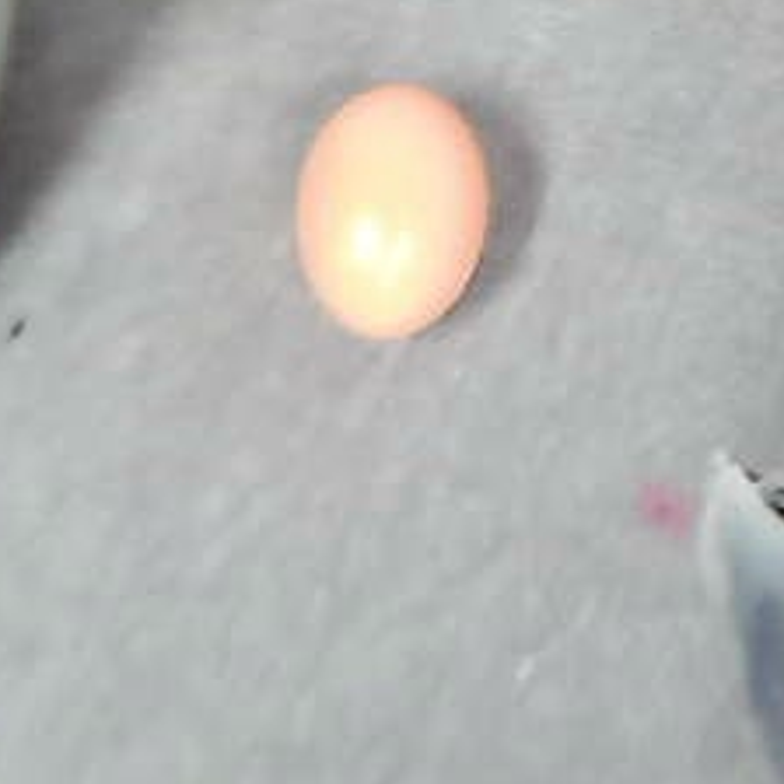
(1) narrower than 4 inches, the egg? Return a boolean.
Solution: True
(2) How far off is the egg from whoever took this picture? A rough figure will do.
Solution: 13 inches
